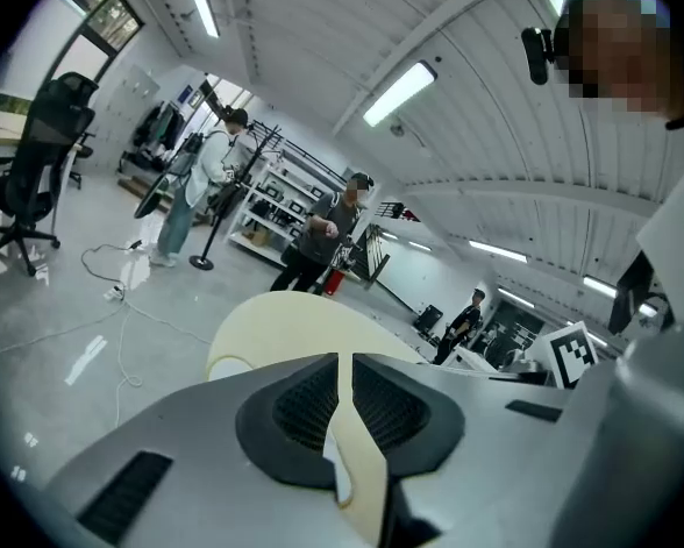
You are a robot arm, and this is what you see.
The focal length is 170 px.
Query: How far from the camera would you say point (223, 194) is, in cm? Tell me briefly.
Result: The estimated depth of point (223, 194) from the camera is 166.1 cm.
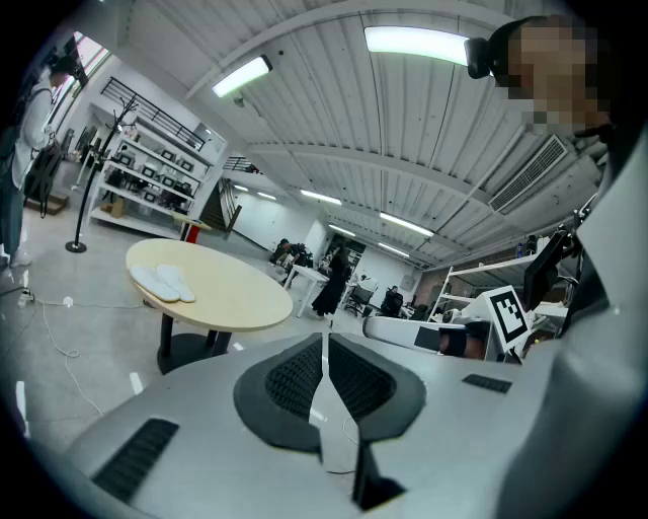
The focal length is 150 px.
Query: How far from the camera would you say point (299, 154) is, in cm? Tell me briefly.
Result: The estimated depth of point (299, 154) from the camera is 273.7 cm.
